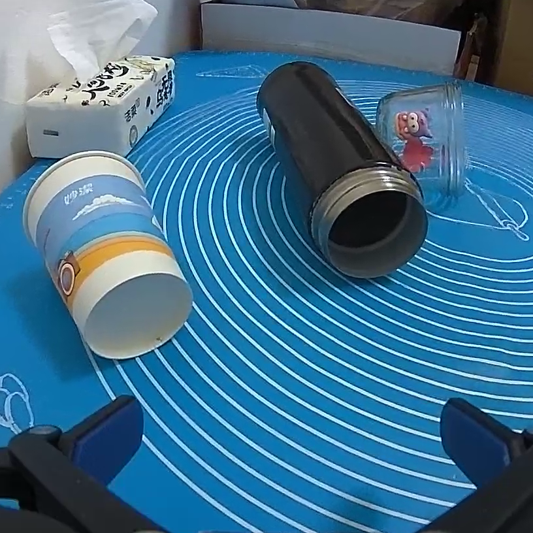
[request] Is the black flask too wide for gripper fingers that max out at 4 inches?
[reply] no
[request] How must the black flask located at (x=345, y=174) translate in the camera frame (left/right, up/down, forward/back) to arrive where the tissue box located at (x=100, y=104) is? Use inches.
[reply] 7 left, then 3 up, then 3 forward
